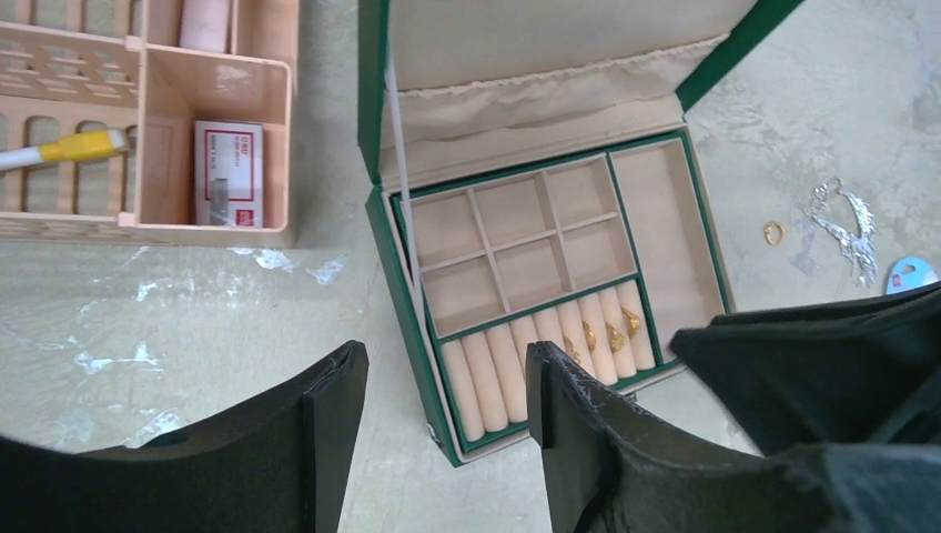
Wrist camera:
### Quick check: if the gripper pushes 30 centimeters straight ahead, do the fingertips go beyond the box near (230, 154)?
yes

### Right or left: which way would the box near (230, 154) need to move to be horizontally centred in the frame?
right

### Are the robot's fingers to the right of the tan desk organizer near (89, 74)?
yes

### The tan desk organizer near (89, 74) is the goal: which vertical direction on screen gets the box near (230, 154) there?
up

